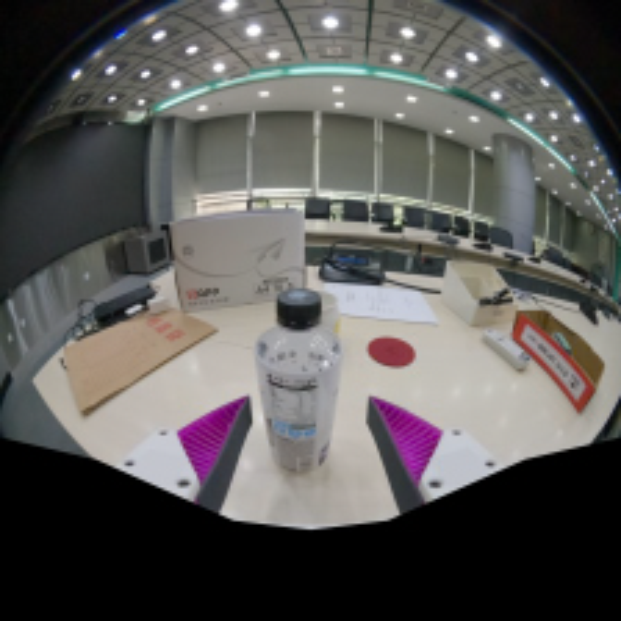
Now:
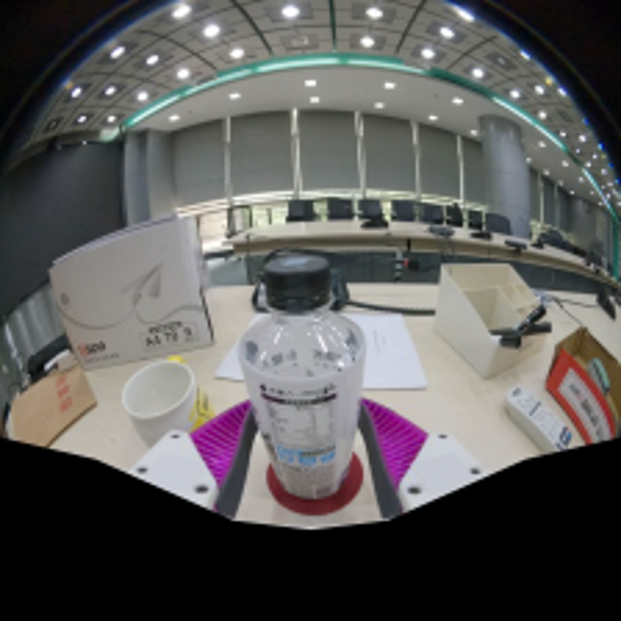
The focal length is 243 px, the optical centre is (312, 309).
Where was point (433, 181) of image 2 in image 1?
[444, 191]
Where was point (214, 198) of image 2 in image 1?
[234, 189]
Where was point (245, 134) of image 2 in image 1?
[268, 130]
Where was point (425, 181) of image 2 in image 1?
[436, 190]
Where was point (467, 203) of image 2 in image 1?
[474, 215]
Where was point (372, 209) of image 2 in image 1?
[385, 213]
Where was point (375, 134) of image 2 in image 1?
[393, 142]
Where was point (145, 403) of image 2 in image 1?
hidden
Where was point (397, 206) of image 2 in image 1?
[408, 212]
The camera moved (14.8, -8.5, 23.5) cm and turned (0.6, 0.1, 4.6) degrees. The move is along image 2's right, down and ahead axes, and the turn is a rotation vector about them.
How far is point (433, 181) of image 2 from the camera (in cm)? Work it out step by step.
Same point in image 1: (444, 191)
Lens distortion: too large to triangulate
Depth by eye ~ 462.2 cm
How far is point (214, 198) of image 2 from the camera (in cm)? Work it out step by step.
Same point in image 1: (234, 189)
Lens distortion: too large to triangulate
Depth by eye ~ 435.6 cm
